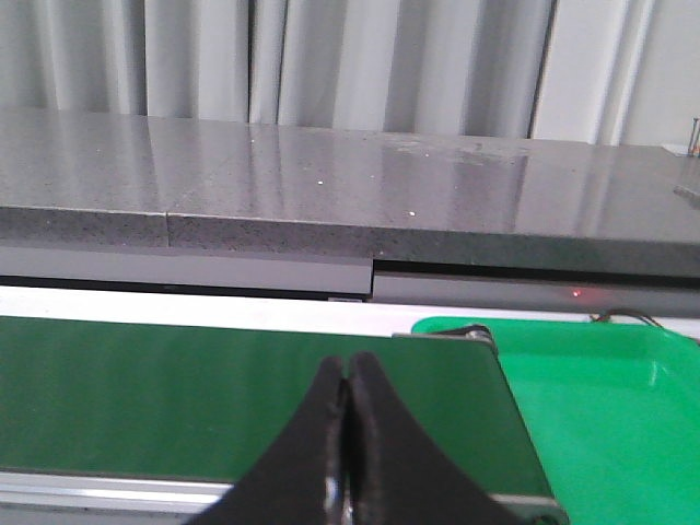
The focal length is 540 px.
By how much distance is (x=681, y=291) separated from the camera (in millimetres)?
610

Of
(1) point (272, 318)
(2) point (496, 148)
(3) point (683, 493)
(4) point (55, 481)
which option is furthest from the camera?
(2) point (496, 148)

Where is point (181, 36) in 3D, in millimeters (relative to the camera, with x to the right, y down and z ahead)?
(-346, -445, 1133)

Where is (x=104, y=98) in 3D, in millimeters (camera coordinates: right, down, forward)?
(-530, -330, 1189)

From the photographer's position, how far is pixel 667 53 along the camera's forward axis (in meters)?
1.105

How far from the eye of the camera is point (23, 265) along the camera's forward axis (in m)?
0.603

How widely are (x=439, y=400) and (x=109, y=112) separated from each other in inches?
43.60

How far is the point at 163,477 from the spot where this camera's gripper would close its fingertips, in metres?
0.199

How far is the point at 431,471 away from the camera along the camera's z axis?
0.234ft

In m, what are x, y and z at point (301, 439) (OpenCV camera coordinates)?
(-0.007, 0.028, 0.080)

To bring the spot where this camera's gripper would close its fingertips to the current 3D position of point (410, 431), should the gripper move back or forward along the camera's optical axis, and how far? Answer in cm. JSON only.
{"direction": "back", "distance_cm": 3.5}

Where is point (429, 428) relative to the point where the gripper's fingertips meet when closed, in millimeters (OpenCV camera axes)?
(45, 72, 197)

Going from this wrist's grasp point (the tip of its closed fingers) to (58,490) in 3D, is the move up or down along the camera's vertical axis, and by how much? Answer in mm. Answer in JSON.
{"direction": "down", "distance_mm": 89}

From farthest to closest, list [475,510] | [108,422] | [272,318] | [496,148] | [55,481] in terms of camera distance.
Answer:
[496,148] → [272,318] → [108,422] → [55,481] → [475,510]

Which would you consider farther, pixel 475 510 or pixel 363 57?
pixel 363 57

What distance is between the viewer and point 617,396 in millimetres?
464

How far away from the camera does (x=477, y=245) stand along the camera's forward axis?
57.6 centimetres

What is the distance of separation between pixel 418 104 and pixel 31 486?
1071 millimetres

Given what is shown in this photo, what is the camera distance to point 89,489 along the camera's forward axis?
27.1 centimetres

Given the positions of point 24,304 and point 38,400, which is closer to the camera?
point 38,400

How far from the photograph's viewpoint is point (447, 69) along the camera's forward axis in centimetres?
115.5

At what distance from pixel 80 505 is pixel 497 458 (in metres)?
0.216

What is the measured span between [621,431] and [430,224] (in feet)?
0.875

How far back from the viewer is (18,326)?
39.5 cm

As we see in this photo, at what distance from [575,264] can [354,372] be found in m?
0.540

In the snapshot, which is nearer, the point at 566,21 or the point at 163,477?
the point at 163,477

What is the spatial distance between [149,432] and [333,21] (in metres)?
1.011
